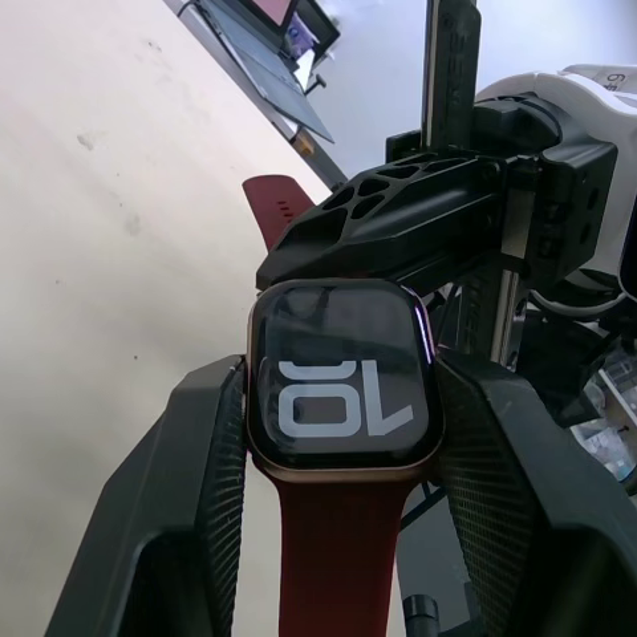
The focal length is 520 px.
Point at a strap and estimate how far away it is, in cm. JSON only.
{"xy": [340, 527], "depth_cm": 8.8}
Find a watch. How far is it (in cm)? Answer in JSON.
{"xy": [345, 424], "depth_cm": 8.6}
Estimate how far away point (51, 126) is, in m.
0.277
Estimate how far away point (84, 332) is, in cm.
20.6
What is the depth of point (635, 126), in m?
0.127
